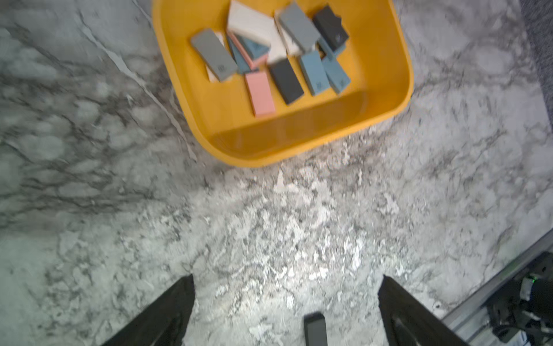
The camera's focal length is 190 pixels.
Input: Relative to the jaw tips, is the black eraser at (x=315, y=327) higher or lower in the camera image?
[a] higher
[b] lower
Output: b
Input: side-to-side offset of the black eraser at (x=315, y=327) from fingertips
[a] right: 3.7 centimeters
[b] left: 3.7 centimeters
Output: a
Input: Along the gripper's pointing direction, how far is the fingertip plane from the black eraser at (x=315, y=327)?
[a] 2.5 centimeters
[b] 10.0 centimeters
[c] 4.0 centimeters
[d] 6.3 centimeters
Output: d
